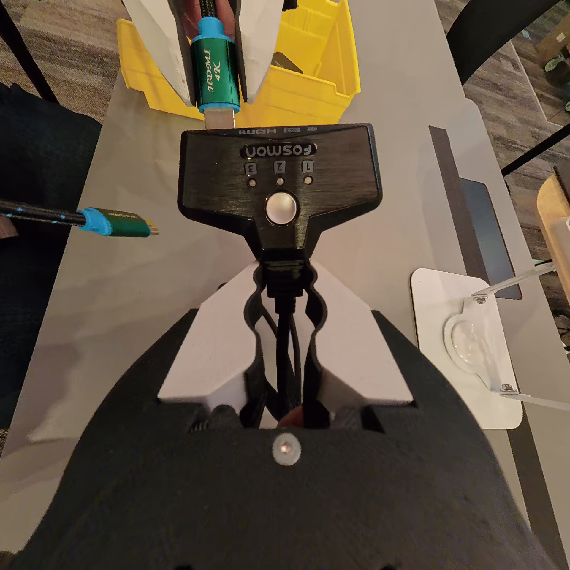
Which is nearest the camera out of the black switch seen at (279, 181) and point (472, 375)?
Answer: black switch seen at (279, 181)
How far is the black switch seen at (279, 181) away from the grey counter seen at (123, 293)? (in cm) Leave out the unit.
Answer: 23.6
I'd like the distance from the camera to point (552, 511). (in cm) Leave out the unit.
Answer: 32.0
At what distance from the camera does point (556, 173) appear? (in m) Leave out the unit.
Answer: 0.248
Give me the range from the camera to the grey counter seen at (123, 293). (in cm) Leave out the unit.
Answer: 26.2
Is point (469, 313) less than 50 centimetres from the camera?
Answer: Yes.
